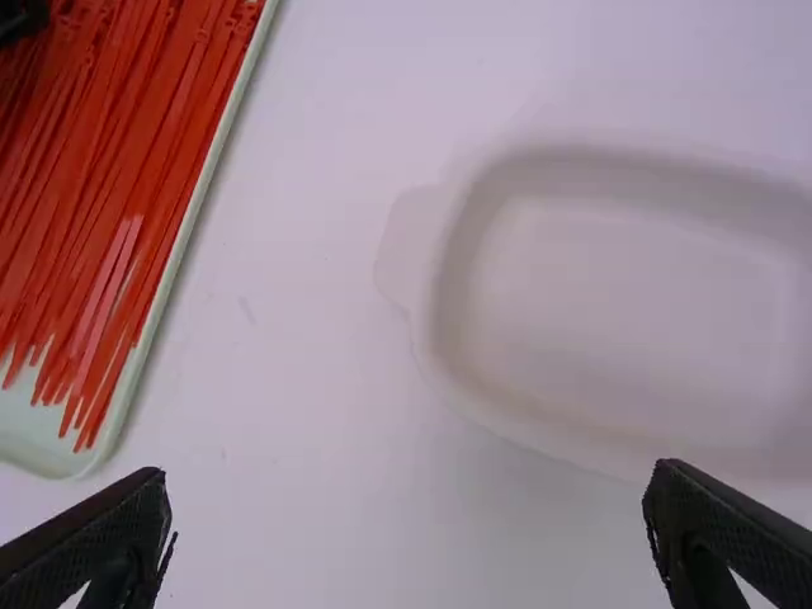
Distance from the claw tips to the shallow white tub at 623,305 is estimated at 18.8 centimetres.
